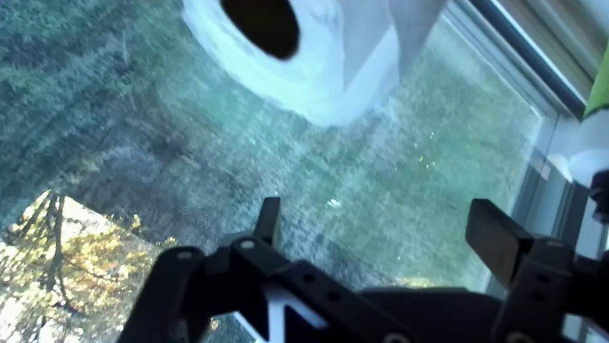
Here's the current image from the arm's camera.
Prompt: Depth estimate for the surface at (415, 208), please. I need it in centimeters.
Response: Roughly 32.7 centimeters from the viewpoint.

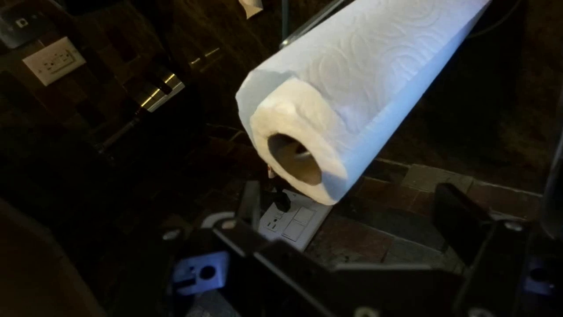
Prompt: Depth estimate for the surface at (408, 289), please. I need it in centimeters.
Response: Roughly 8.7 centimeters from the viewpoint.

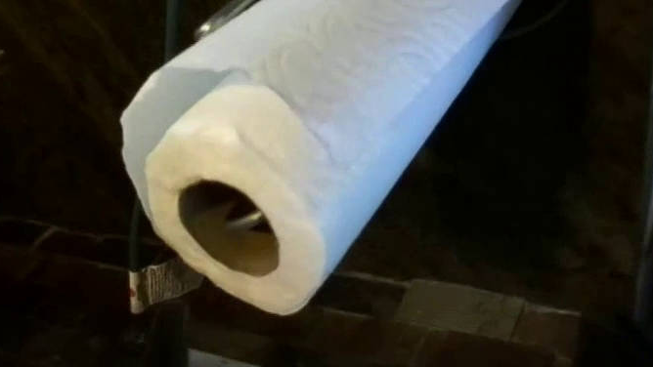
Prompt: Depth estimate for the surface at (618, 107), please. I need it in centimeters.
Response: Roughly 49.0 centimeters from the viewpoint.

